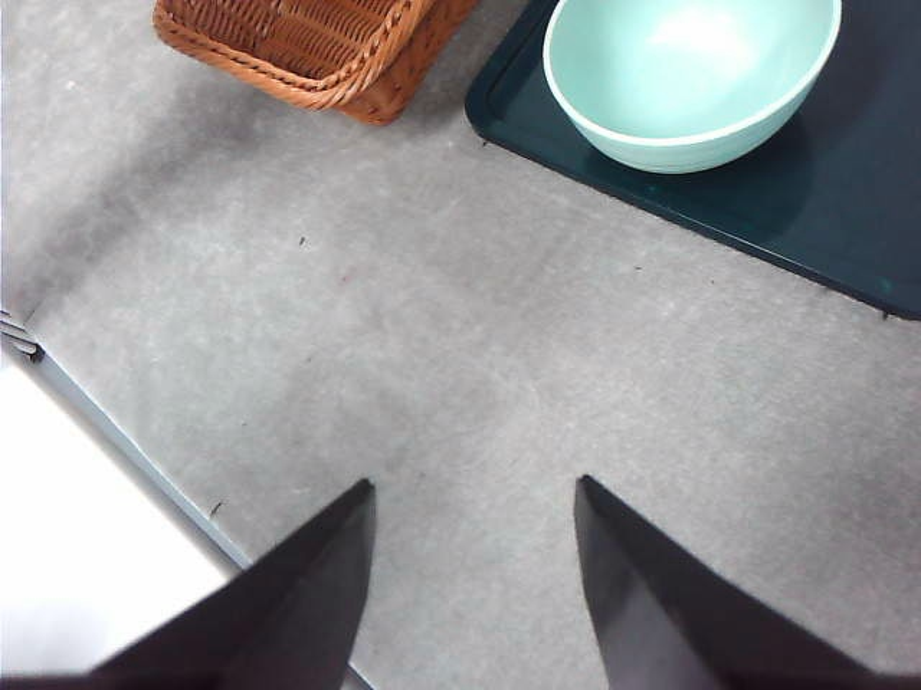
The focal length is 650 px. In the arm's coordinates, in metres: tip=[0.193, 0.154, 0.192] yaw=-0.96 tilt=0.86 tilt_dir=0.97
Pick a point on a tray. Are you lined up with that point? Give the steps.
Tray: at (849, 216)
Spot straight below the gripper: (625, 574)
Gap right in the image ≈ 0.109 m
Gap up in the image ≈ 0.143 m
Image right, in the arm's axes = (cos(yaw), sin(yaw)) = (cos(-0.96), sin(-0.96)) = (0.574, -0.819)
Image up, in the arm's axes = (-sin(yaw), cos(yaw)) = (0.819, 0.574)
Move = gap right × image right + gap up × image up = 0.109 × (0.574, -0.819) + 0.143 × (0.819, 0.574) = (0.180, -0.007) m
Target = tip + move = (0.193, 0.154) + (0.180, -0.007) = (0.373, 0.147) m
Distance to move = √(0.180² + (-0.007)²) = 0.180 m
Lined up (within 0.02 m)? 0.180 ≥ 0.02, so no
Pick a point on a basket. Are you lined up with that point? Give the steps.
Basket: at (310, 43)
Spot straight below the gripper: (625, 574)
Gap right in the image ≈ -0.169 m
Gap up in the image ≈ 0.328 m
Image right, in the arm's axes = (cos(yaw), sin(yaw)) = (cos(-0.96), sin(-0.96)) = (0.574, -0.819)
Image up, in the arm's axes = (-sin(yaw), cos(yaw)) = (0.819, 0.574)
Move = gap right × image right + gap up × image up = -0.169 × (0.574, -0.819) + 0.328 × (0.819, 0.574) = (0.172, 0.327) m
Target = tip + move = (0.193, 0.154) + (0.172, 0.327) = (0.365, 0.481) m
Distance to move = √(0.172² + 0.327²) = 0.369 m
Lined up (within 0.02 m)? 0.369 ≥ 0.02, so no
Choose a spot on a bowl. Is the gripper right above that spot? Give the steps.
Bowl: at (692, 79)
Spot straight below the gripper: (625, 574)
Gap right in the image ≈ 0.056 m
Gap up in the image ≈ 0.233 m
Image right, in the arm's axes = (cos(yaw), sin(yaw)) = (cos(-0.96), sin(-0.96)) = (0.574, -0.819)
Image up, in the arm's axes = (-sin(yaw), cos(yaw)) = (0.819, 0.574)
Move = gap right × image right + gap up × image up = 0.056 × (0.574, -0.819) + 0.233 × (0.819, 0.574) = (0.223, 0.088) m
Target = tip + move = (0.193, 0.154) + (0.223, 0.088) = (0.416, 0.242) m
Distance to move = √(0.223² + 0.088²) = 0.240 m
Lined up (within 0.02 m)? 0.240 ≥ 0.02, so no
